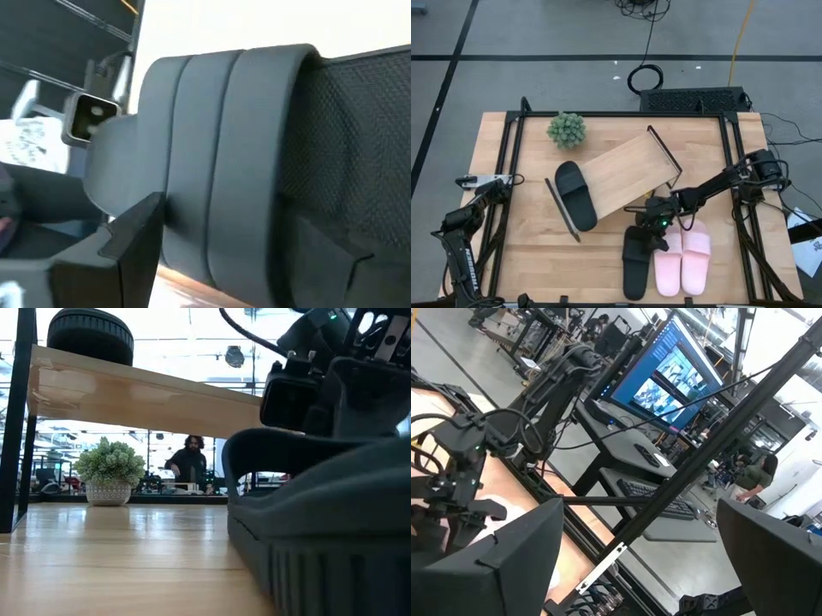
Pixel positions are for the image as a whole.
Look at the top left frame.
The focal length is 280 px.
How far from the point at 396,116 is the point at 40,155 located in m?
1.41

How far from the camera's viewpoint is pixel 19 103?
1.09 meters

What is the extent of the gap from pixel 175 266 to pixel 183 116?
0.06 m

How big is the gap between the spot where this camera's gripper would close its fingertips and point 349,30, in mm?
100

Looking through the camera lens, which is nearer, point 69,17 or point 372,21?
point 372,21

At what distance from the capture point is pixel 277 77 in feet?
0.27

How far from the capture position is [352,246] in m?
0.06

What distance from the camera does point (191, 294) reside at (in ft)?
0.44

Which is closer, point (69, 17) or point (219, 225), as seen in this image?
point (219, 225)

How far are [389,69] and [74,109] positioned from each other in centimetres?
22.8

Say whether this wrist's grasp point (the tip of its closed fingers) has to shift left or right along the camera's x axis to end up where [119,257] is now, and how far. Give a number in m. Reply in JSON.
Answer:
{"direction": "left", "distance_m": 0.021}

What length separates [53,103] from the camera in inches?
82.27

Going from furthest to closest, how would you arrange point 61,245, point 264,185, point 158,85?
point 61,245 → point 158,85 → point 264,185

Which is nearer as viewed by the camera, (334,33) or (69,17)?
(334,33)

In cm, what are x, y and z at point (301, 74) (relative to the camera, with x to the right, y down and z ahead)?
(3.1, -2.6, 9.0)

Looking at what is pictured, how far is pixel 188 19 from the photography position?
230 millimetres

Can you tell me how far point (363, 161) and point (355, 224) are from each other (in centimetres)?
1.8

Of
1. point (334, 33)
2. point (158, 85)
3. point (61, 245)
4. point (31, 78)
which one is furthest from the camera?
point (31, 78)

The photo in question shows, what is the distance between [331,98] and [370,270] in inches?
2.00

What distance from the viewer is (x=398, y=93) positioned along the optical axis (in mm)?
80

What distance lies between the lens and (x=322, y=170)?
0.09 m

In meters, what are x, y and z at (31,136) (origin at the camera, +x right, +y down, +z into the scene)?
(-0.801, -0.081, 1.208)

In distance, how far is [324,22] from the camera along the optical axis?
0.457 feet

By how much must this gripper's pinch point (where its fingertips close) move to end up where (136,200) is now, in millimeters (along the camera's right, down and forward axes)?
(-32, 0, 2)

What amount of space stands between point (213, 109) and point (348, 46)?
7.9 cm

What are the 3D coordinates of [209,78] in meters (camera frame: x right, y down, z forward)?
(0.001, -0.026, 0.094)

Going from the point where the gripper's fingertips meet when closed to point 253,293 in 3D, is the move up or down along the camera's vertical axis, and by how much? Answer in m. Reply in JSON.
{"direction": "down", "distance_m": 0.027}
